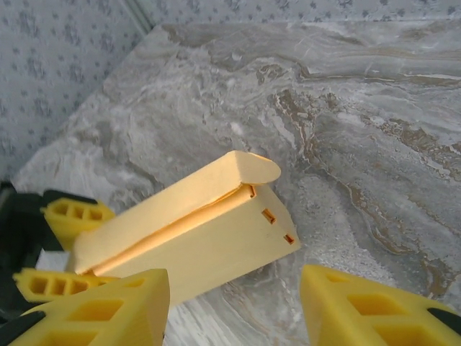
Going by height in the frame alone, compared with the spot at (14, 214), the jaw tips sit lower.
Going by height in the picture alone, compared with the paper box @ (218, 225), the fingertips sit lower.
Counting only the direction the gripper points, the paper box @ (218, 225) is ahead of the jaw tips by 0.080 m.
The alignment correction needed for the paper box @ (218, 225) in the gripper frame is 0.009 m to the left and 0.036 m down.
